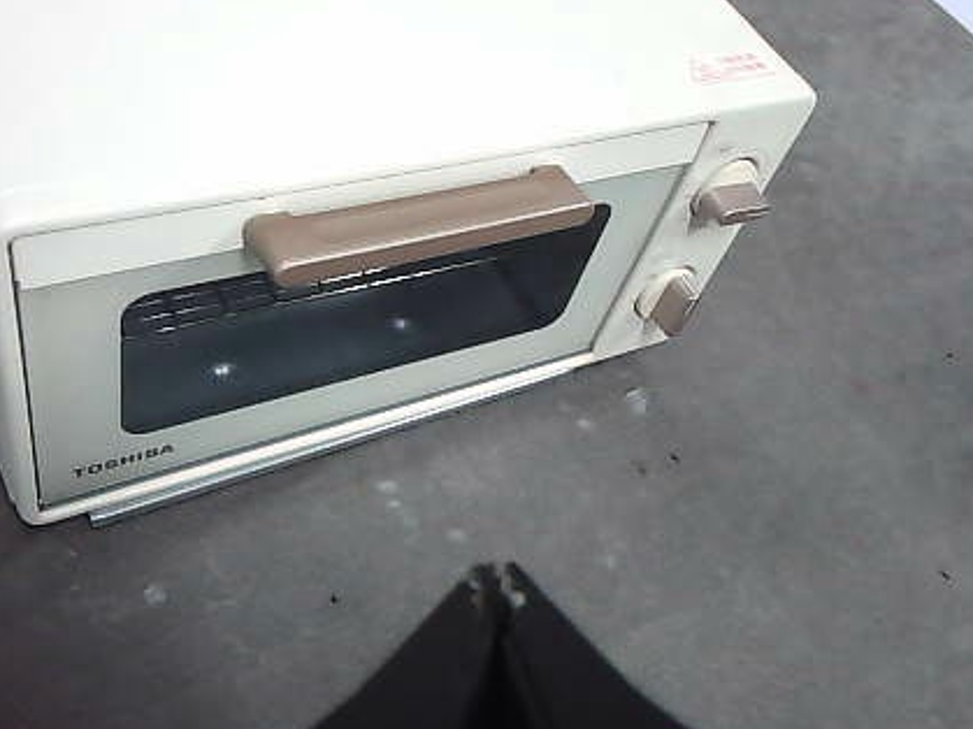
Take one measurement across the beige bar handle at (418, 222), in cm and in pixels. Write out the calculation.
Actual span ≈ 2.5 cm
Edges: (414, 195), (425, 259)
Apparent span = sqrt((425 - 414)^2 + (259 - 195)^2) = 65 px
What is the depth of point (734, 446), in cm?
62.5
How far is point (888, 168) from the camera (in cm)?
86.7
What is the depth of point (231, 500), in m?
0.516
